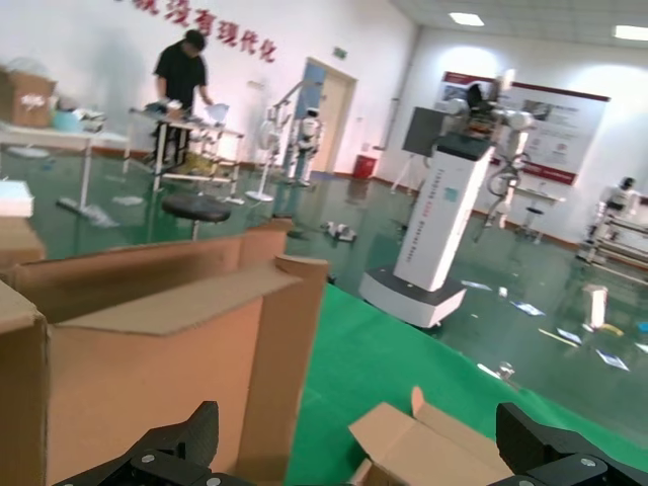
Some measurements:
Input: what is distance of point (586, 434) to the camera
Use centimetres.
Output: 60.1
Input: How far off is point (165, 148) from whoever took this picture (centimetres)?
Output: 409.2
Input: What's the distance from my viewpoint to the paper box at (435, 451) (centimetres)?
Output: 48.0
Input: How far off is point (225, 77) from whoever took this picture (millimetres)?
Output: 4974
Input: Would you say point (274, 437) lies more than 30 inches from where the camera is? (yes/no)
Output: no
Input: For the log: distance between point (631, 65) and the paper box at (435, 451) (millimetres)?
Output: 7127
